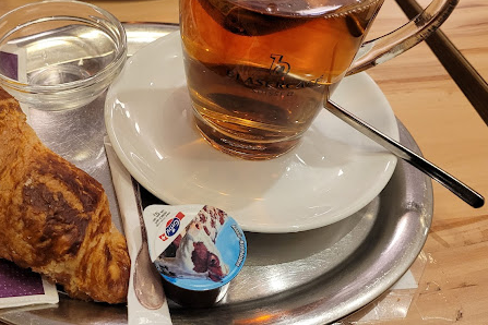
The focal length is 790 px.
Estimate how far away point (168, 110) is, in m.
0.408
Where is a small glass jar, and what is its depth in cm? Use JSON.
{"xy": [55, 52], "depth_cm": 46.5}
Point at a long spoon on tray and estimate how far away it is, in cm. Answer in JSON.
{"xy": [408, 156], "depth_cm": 38.3}
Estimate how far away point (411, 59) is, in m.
0.500
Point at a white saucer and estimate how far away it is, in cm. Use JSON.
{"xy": [236, 180], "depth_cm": 37.5}
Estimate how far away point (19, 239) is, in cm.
32.7
